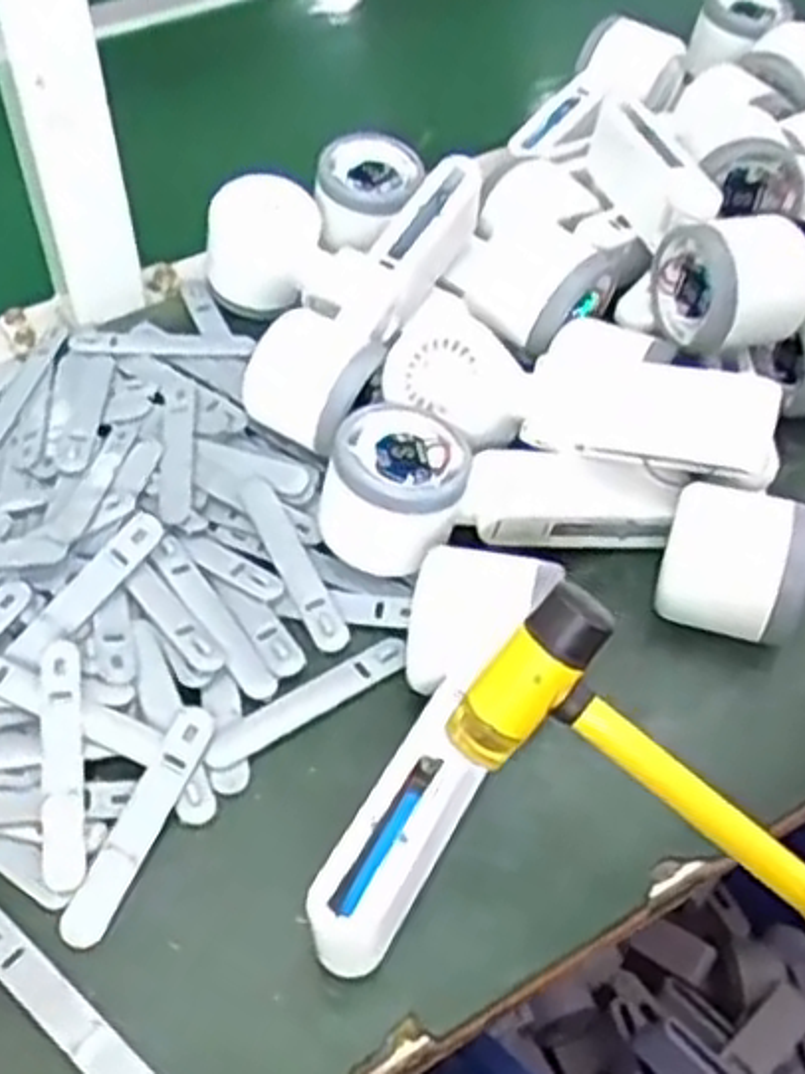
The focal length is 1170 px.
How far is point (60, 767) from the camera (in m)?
0.43
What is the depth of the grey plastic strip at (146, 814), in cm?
42.5
